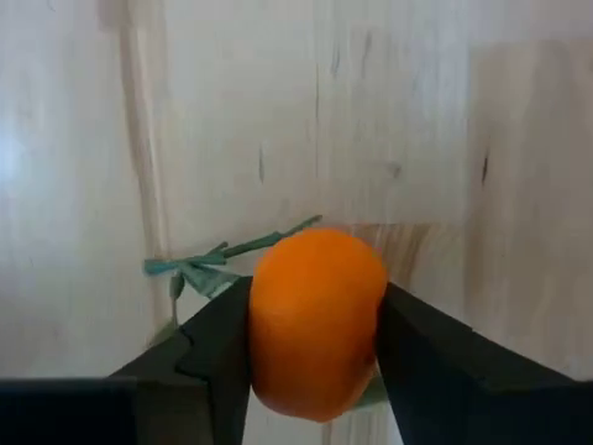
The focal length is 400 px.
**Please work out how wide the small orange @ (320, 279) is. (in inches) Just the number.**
1.1

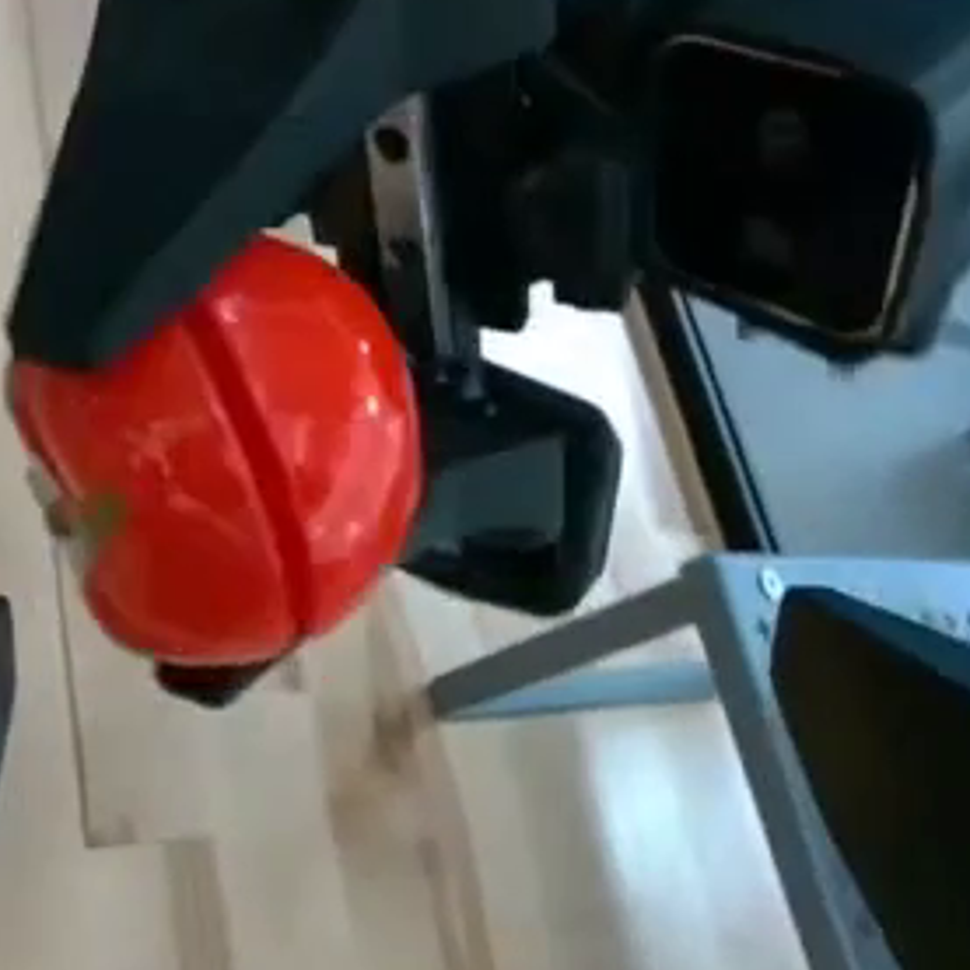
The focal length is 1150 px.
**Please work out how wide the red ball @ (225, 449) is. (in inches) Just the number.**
1.7

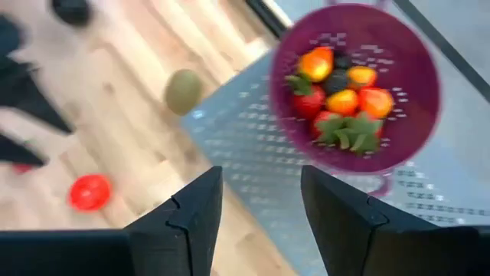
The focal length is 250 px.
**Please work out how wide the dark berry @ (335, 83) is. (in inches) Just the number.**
1.0

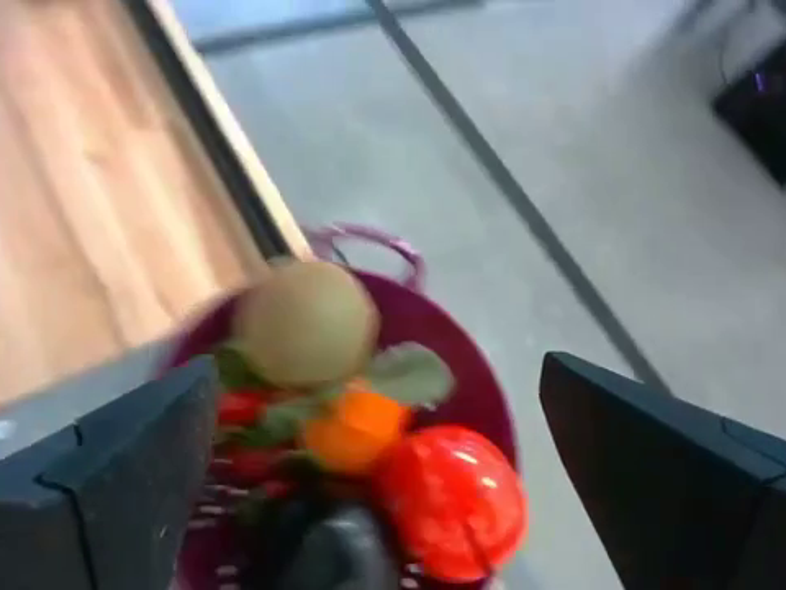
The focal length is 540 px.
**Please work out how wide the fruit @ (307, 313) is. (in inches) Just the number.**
2.2

